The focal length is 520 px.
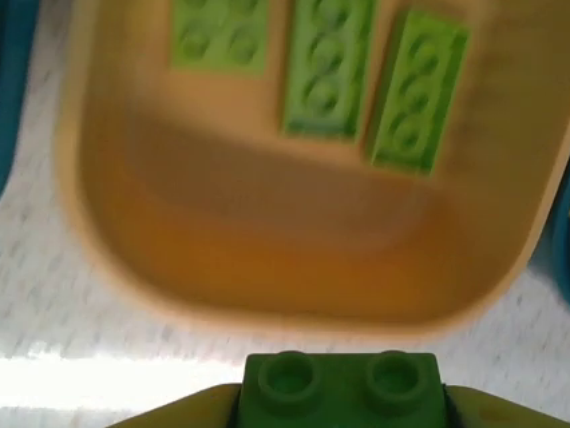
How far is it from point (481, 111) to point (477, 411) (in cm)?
17.0

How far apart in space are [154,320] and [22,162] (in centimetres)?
7.9

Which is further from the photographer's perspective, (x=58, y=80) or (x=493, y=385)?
(x=493, y=385)

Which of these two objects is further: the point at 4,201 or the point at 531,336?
the point at 531,336

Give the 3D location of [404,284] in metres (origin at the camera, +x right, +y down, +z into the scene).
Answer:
(0.049, 0.029, 0.209)

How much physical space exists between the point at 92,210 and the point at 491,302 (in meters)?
0.14

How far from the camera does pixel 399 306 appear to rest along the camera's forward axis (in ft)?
0.64

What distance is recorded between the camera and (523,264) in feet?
0.62

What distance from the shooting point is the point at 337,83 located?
0.667 feet

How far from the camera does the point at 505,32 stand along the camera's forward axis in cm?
21.2

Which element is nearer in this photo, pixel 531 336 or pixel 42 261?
pixel 42 261

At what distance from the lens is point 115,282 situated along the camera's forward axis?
14.7 cm

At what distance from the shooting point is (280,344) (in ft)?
0.80

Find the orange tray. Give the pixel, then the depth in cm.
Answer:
[299, 265], 21.2 cm

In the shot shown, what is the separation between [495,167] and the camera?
0.21 metres

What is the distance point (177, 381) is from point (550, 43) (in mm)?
208

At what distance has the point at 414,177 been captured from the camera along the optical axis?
0.768 ft

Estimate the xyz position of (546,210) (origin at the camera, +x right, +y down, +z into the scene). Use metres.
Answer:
(0.097, -0.001, 0.184)
